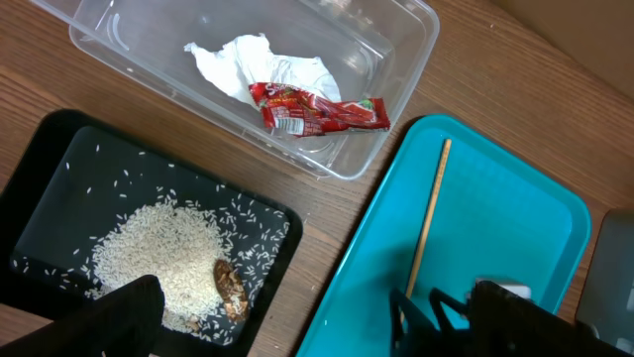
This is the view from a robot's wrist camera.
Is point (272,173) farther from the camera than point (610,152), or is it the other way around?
point (610,152)
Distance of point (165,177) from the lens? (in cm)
34.8 centimeters
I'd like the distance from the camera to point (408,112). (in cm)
40.6 centimeters
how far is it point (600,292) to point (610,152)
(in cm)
20.1 centimeters
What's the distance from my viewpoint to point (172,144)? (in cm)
35.2 centimeters
